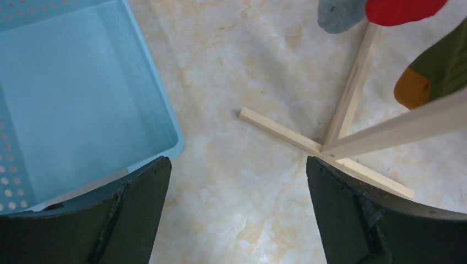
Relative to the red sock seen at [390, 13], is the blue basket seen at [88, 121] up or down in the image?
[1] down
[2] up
[1]
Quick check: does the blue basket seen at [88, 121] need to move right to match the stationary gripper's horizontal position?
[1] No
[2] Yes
[2]
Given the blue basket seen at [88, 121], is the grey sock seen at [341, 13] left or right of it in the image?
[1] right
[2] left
[1]
